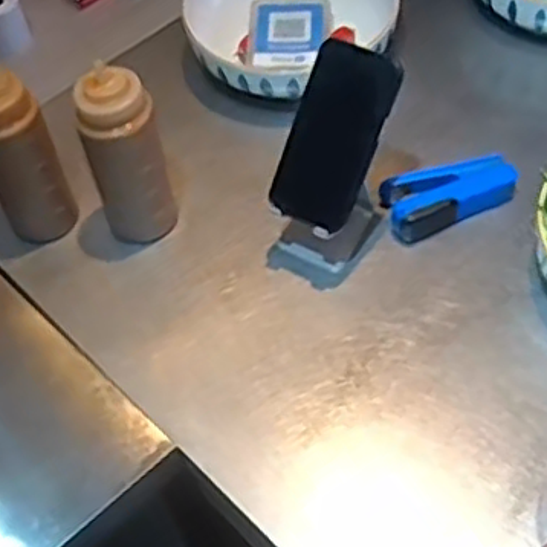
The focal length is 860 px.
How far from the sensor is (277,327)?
757mm

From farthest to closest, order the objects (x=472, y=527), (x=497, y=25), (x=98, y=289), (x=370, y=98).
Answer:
(x=497, y=25)
(x=98, y=289)
(x=370, y=98)
(x=472, y=527)

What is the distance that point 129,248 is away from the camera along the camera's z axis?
2.693 ft

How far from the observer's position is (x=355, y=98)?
711 mm

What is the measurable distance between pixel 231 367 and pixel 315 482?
129 millimetres

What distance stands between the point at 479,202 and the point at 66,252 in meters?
0.388

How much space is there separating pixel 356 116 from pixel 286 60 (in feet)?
0.736

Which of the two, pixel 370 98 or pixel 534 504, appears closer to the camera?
pixel 534 504

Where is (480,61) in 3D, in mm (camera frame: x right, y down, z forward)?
(234, -237, 993)

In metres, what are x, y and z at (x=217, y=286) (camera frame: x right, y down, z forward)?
(-0.051, 0.012, 0.785)

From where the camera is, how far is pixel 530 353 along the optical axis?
0.722 m

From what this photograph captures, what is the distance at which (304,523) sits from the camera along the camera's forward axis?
638 millimetres

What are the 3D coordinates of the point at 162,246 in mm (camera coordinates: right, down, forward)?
(-105, -25, 820)

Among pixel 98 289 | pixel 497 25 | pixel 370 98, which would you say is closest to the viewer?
pixel 370 98

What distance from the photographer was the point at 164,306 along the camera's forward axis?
774 millimetres

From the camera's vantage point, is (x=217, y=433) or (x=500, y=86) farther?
(x=500, y=86)

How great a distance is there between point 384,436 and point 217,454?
0.136 m

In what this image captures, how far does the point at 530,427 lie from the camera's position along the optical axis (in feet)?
2.226

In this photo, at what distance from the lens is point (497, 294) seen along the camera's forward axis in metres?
0.757

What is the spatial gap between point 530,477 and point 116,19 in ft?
2.202

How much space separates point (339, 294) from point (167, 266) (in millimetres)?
164

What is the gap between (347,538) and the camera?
25.02 inches

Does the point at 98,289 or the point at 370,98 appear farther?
the point at 98,289
